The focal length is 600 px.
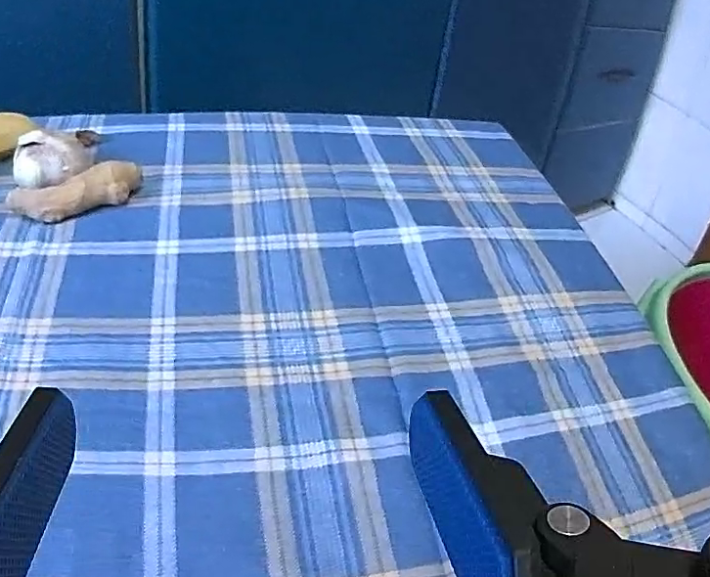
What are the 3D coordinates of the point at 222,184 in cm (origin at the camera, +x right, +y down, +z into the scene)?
(-9.2, -7.2, 40.8)

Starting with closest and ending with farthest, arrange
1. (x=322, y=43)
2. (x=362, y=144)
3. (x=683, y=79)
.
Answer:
1. (x=362, y=144)
2. (x=322, y=43)
3. (x=683, y=79)

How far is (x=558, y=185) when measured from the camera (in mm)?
1340

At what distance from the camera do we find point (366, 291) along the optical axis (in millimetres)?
351

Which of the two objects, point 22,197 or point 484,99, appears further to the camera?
point 484,99

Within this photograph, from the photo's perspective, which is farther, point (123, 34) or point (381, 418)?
point (123, 34)

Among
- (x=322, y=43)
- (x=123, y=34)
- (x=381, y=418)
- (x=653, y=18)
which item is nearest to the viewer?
(x=381, y=418)

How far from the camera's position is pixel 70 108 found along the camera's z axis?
61.4 centimetres

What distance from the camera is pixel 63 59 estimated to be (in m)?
0.57

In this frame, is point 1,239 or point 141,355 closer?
point 141,355

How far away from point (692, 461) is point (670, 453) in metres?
0.02

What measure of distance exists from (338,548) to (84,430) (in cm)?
12.4

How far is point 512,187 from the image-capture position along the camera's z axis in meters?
0.47

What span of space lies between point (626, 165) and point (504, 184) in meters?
1.21

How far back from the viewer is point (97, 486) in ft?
0.75

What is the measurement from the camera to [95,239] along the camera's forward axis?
348 mm

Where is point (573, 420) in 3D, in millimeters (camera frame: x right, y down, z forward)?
(117, 70, 300)

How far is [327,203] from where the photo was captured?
0.41 m

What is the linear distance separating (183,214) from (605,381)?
28.1 centimetres

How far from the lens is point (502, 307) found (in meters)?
0.36

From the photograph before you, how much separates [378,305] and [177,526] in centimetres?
17.0

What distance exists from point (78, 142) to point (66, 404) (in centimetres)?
33.2

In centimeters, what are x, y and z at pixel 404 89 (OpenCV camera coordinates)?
(8.1, -29.9, 88.4)
